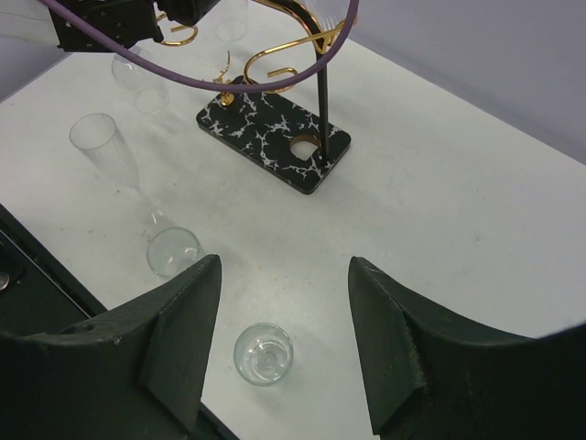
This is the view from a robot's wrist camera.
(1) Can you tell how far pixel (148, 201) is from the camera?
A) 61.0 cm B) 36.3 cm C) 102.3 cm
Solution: A) 61.0 cm
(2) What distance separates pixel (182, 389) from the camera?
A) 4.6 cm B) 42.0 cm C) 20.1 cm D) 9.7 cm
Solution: D) 9.7 cm
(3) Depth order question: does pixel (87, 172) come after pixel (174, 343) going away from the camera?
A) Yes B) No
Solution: A) Yes
